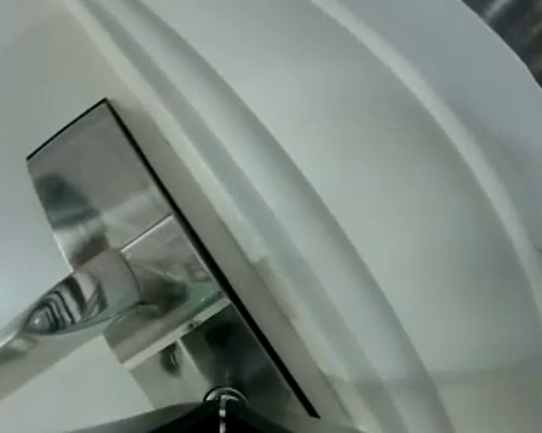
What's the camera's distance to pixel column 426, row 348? It's roughly 9.8 centimetres from the lens.
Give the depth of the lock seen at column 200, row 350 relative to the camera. About 10.8 centimetres.
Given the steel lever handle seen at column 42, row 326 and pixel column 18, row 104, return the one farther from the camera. I'd go with pixel column 18, row 104.
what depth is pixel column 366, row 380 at 9.7 centimetres from the camera.
